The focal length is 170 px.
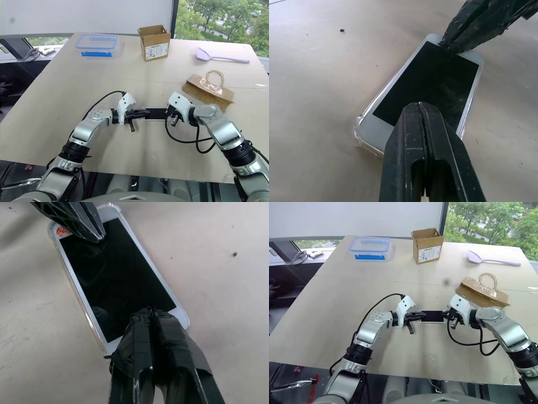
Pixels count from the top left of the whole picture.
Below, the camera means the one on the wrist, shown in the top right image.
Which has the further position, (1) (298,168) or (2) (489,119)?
(2) (489,119)

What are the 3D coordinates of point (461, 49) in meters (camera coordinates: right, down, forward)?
(0.048, -0.043, 0.136)

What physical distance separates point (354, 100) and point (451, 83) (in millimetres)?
71

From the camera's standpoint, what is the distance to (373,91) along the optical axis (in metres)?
0.11

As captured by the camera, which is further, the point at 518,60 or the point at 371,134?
the point at 518,60

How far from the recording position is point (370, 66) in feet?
0.41

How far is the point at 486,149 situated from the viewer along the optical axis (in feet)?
0.34

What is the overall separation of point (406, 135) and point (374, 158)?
32mm

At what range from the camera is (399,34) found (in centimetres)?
15.4

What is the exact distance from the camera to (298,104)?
0.10 m

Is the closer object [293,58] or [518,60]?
[293,58]

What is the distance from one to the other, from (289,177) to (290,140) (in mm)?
18

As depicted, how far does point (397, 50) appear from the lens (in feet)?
0.46

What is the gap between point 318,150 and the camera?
0.08 m

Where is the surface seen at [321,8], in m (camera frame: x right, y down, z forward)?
(-0.077, -0.088, 0.154)

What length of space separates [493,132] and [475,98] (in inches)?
1.09

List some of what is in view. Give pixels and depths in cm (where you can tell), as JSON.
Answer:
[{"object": "white smartphone", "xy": [430, 86], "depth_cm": 12.5}, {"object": "clear plastic phone case", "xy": [356, 131]}]

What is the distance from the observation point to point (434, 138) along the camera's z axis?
0.06 m
